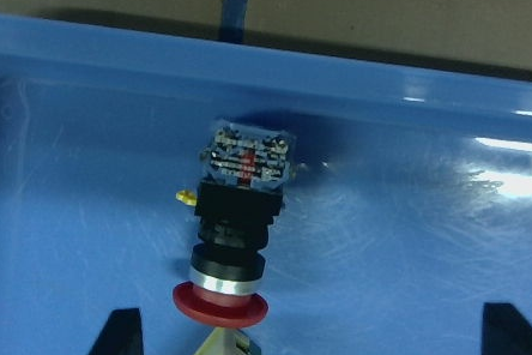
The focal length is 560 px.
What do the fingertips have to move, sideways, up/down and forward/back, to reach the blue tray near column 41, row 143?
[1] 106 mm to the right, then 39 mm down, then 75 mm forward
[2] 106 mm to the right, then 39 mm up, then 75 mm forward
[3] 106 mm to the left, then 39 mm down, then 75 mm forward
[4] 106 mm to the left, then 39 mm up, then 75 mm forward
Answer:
[4]
